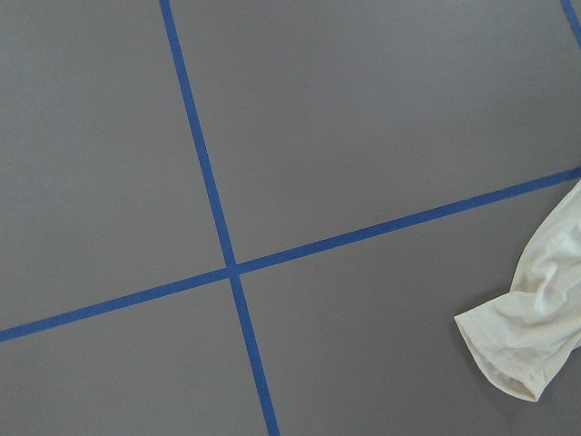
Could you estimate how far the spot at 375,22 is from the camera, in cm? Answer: 44.4
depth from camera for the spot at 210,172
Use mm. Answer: 413
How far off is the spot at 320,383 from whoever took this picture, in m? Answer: 0.382
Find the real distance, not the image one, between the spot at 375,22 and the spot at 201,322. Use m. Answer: 0.352
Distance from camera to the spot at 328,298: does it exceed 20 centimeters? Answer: yes
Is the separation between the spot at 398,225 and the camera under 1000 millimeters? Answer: yes
